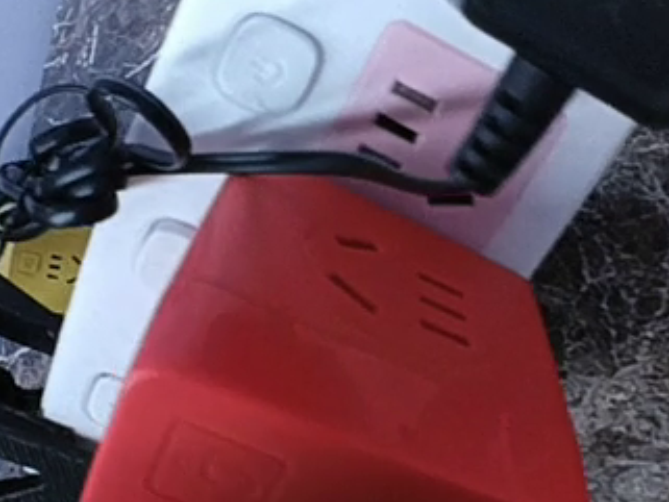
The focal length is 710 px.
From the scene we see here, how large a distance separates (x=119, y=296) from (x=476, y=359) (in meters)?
0.08

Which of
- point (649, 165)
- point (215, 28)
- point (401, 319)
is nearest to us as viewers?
point (401, 319)

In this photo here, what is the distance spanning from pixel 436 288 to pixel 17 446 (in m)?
0.11

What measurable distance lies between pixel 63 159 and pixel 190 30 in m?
0.03

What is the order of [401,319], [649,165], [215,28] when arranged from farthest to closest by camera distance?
[649,165] > [215,28] > [401,319]

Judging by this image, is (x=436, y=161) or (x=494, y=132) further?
(x=436, y=161)

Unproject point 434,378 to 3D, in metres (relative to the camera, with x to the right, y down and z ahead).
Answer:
(0.012, 0.015, 0.084)

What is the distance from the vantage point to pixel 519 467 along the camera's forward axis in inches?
3.04

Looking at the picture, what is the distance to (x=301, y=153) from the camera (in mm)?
113

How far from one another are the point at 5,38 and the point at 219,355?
714 mm

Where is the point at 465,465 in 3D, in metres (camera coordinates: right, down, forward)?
(0.014, 0.023, 0.073)

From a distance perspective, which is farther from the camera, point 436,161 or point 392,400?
point 436,161

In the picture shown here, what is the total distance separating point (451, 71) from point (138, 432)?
0.236 feet

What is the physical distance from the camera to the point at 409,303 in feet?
0.31

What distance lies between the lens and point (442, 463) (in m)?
0.07

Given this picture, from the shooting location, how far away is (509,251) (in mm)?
121

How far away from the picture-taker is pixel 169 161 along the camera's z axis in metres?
0.12

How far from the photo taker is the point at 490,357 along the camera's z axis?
0.09m

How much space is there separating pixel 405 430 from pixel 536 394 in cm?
2.5

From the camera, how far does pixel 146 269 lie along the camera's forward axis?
0.439ft

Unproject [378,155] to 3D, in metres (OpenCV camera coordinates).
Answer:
(0.007, -0.016, 0.117)

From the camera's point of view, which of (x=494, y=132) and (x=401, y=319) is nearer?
(x=494, y=132)

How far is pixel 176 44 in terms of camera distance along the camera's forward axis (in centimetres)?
11.4
